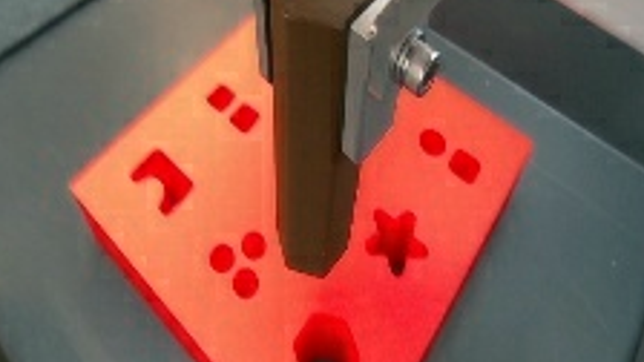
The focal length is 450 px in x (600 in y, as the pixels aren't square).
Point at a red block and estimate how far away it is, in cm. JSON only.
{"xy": [182, 199], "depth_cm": 31.1}
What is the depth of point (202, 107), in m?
0.33
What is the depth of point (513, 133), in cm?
32.0
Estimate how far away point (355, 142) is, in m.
0.14
